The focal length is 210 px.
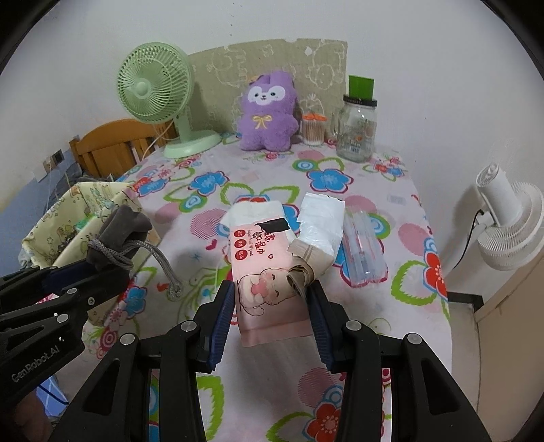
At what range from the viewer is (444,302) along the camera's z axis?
17.0 cm

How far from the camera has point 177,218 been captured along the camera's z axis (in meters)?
0.30

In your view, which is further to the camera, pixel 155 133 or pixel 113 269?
pixel 155 133

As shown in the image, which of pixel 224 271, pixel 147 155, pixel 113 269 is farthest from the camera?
pixel 147 155

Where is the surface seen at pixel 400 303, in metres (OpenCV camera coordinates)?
(0.137, 0.074, 0.181)

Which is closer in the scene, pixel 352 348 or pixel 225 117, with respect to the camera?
pixel 352 348

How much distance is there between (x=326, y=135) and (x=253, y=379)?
528mm

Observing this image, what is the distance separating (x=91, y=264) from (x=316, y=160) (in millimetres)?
417

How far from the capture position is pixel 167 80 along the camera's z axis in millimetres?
311

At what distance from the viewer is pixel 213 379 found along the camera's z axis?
144mm

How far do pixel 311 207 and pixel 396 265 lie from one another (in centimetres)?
15.0

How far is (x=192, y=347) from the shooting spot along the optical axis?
68mm

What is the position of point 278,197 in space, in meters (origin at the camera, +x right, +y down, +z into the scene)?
(0.013, -0.054, 0.321)

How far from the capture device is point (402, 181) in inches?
13.79

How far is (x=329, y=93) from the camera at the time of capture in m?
0.43

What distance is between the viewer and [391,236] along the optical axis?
250 mm

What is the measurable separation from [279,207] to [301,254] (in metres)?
0.16

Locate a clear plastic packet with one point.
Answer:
[363, 252]
